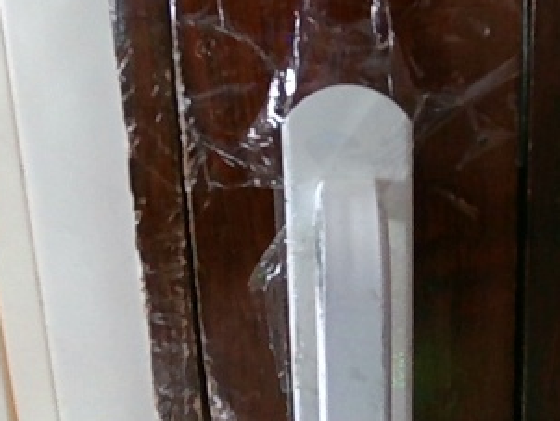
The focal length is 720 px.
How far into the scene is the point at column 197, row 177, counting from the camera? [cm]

17.6 centimetres

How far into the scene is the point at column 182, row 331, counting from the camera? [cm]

18.9 centimetres

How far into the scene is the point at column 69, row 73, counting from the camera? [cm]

18.2 centimetres

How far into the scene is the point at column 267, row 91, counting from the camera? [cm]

16.8 centimetres

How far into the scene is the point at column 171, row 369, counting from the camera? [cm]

19.3 centimetres

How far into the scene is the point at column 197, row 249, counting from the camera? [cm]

18.1 centimetres

